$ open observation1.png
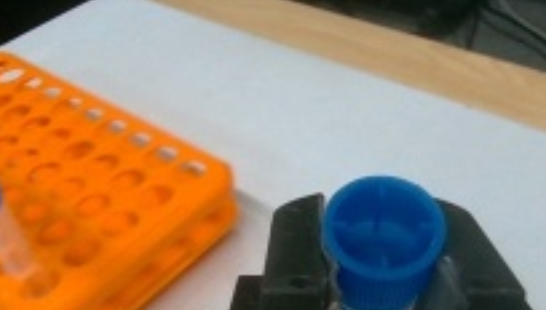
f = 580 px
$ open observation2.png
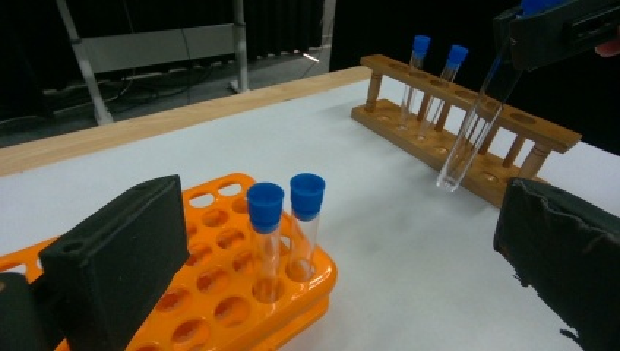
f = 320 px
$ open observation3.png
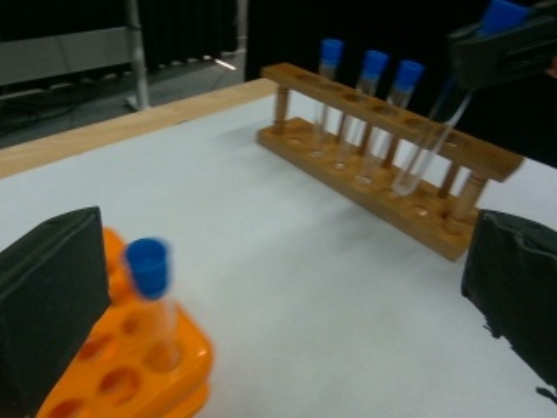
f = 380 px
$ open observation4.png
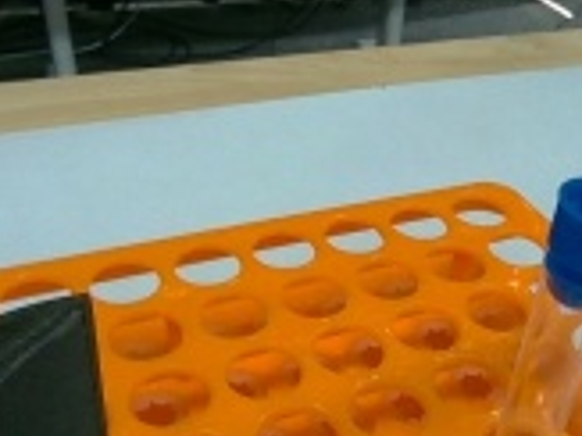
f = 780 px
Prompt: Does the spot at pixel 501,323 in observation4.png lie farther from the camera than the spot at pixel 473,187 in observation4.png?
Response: No

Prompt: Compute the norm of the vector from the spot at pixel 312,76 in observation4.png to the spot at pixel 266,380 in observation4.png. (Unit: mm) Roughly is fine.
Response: That's roughly 330 mm.

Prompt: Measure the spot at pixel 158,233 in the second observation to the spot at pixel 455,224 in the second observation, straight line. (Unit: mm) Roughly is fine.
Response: I'd say 284 mm.

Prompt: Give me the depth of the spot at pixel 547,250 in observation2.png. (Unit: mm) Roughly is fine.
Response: Maybe 69 mm.

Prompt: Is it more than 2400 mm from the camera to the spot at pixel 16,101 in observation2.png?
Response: No

